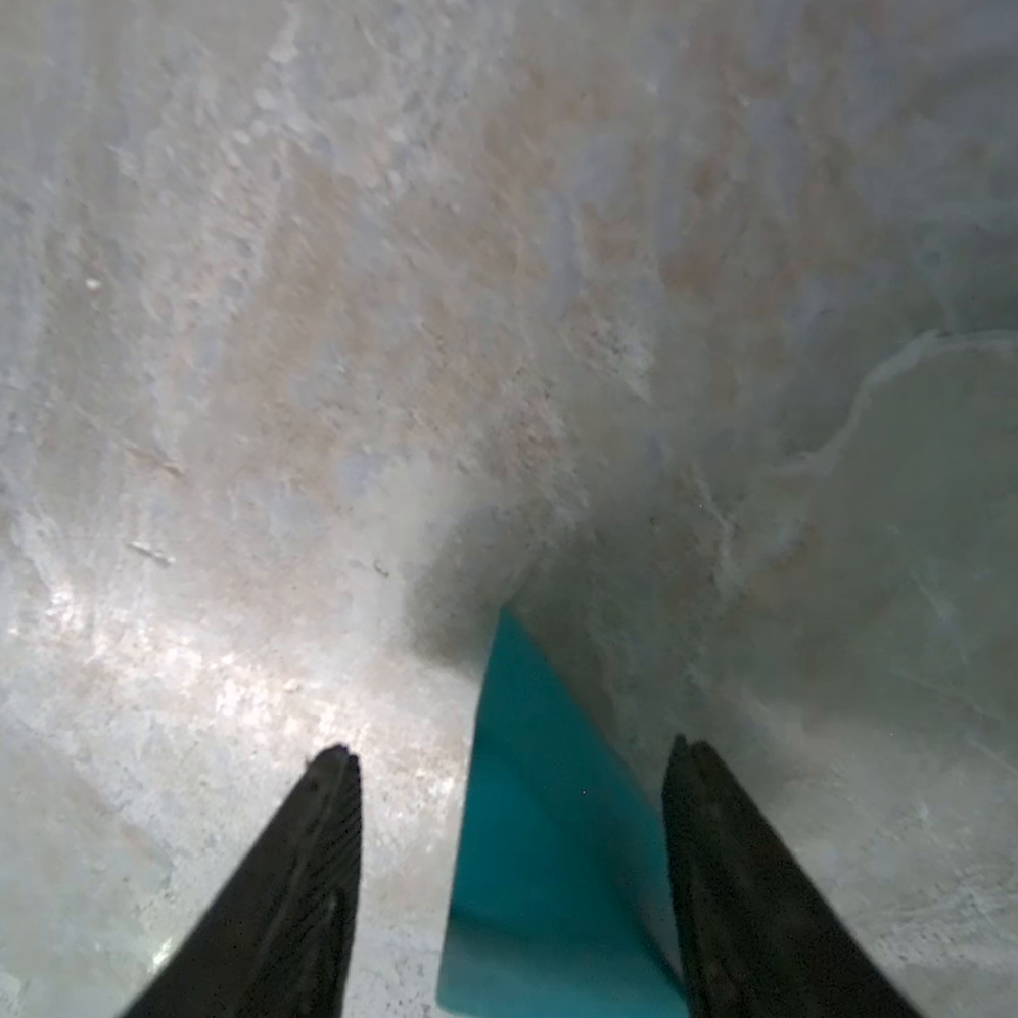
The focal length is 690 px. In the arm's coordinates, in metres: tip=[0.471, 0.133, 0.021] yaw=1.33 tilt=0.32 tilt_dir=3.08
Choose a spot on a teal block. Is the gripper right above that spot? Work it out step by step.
Teal block: pixel (559, 952)
Spot straight below the gripper: (503, 839)
Offset right in the image ≈ 0.007 m
Offset up in the image ≈ -0.007 m
Image right, in the arm's axes = (cos(yaw), sin(yaw)) = (cos(1.33), sin(1.33)) = (0.238, 0.971)
Image up, in the arm's axes = (-sin(yaw), cos(yaw)) = (-0.971, 0.238)
Move = offset right · image right + offset up · image up = 0.007 · (0.238, 0.971) + (-0.007) · (-0.971, 0.238) = (0.008, 0.005) m
Target = tip + move = (0.471, 0.133) + (0.008, 0.005) = (0.479, 0.138) m
Distance to move = √(0.008² + 0.005²) = 0.009 m
Lined up (within 0.02 m)? 0.009 < 0.02, so yes
